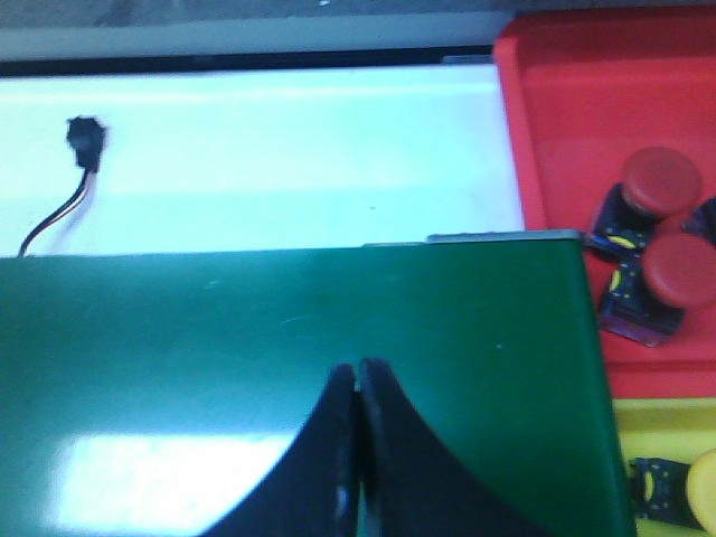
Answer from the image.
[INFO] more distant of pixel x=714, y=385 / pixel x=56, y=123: Pixel x=56, y=123
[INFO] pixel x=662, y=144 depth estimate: 14.6 inches
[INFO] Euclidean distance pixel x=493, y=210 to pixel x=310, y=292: 6.0 inches
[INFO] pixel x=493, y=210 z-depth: 14.2 inches
